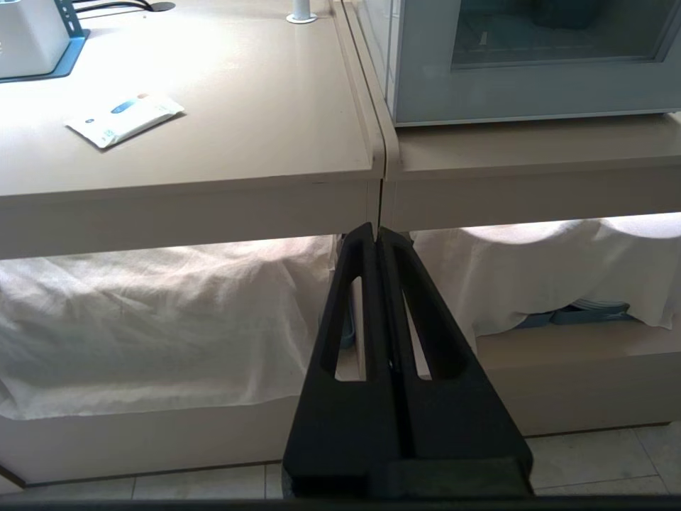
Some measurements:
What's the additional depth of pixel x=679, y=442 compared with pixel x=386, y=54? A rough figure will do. Around 644 millimetres.
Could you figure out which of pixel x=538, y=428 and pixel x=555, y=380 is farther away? Pixel x=538, y=428.
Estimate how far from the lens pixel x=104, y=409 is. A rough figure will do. Around 865 millimetres.
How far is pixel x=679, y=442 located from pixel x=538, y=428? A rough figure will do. Around 397 millimetres.
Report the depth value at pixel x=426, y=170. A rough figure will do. Around 533 millimetres.
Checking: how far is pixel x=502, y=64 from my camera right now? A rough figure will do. Around 530 millimetres.
